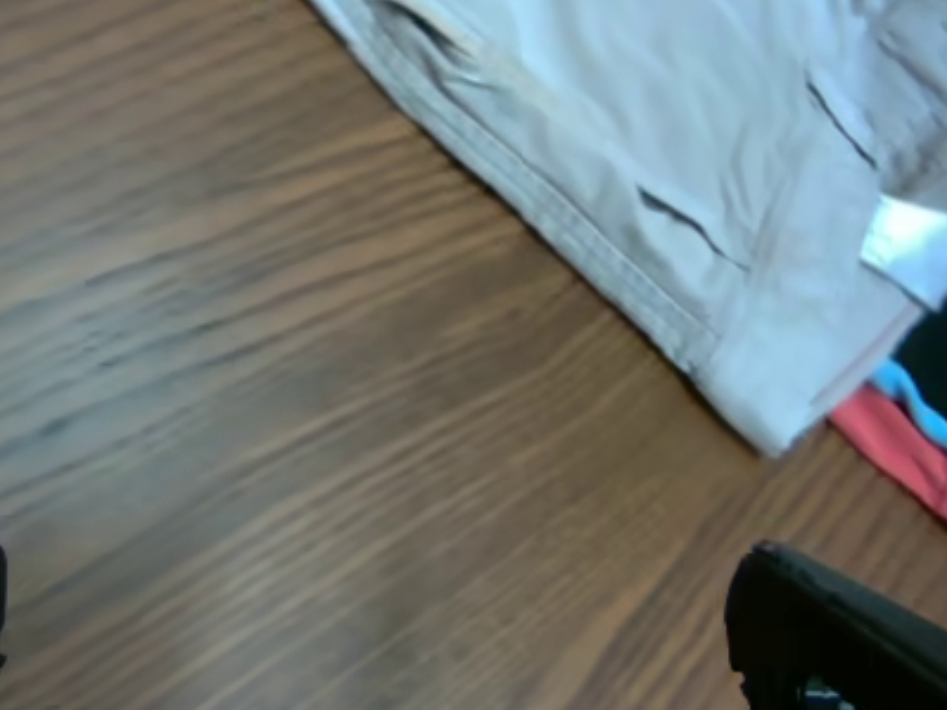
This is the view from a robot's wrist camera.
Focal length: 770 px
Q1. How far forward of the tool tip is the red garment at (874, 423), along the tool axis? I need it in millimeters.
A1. Around 164 millimeters to go.

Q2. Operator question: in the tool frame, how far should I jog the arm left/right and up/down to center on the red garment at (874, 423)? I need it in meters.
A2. Shift 0.186 meters to the right and 0.094 meters down.

